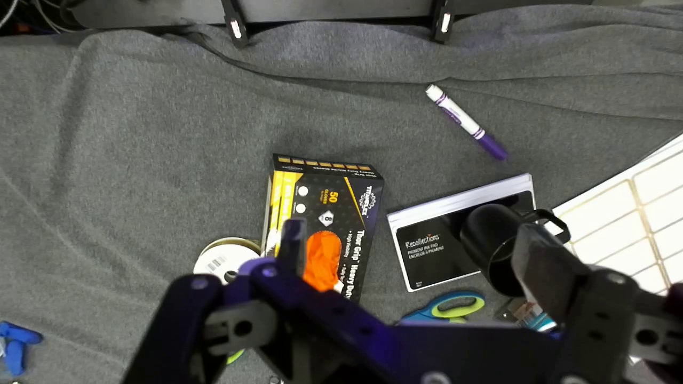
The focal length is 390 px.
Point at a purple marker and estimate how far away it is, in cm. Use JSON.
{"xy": [454, 111], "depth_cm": 48.4}
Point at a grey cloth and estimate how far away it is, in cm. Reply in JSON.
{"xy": [148, 119], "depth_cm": 48.8}
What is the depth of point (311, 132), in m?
0.50
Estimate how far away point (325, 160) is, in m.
0.51
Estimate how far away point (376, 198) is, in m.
0.48
